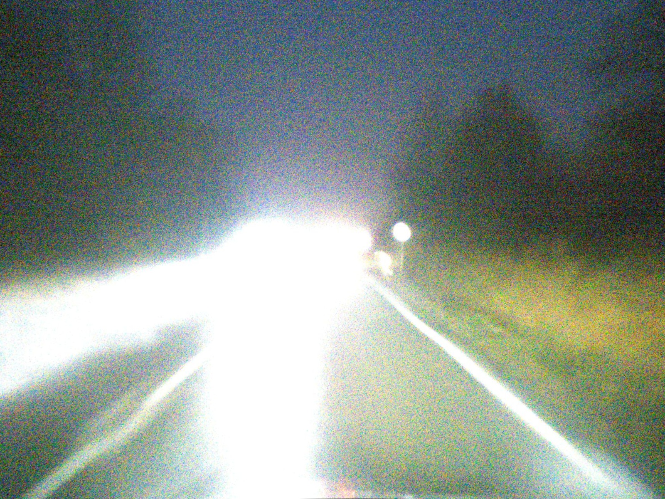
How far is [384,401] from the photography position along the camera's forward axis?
6.89m

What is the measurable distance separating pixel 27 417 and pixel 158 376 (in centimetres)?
185

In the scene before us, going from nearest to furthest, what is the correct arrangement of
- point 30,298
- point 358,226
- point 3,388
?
point 3,388
point 30,298
point 358,226

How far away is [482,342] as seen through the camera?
1130 cm

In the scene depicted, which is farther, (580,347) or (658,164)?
(658,164)

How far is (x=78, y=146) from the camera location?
33239mm

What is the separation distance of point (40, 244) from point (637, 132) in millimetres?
21010

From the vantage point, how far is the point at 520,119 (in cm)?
4122

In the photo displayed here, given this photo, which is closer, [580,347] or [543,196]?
[580,347]

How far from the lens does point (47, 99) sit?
102ft

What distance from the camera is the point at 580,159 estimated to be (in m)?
20.1

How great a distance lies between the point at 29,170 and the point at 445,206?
20.4 metres

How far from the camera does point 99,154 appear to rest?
1305 inches

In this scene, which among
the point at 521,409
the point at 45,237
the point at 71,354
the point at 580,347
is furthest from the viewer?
the point at 45,237

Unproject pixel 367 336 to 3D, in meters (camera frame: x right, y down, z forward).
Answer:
(0.63, 1.46, 11.91)

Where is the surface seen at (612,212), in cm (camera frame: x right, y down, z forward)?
(819, -103, 1939)

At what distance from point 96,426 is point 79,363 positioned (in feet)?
10.2

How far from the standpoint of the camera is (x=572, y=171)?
20.3 metres

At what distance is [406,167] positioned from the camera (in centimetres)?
3585

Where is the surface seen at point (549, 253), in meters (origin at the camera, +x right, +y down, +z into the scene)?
(7.50, 0.13, 22.96)

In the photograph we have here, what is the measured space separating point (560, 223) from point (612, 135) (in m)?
2.89

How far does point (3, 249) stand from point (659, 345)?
776 inches

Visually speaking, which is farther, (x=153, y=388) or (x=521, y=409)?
(x=153, y=388)
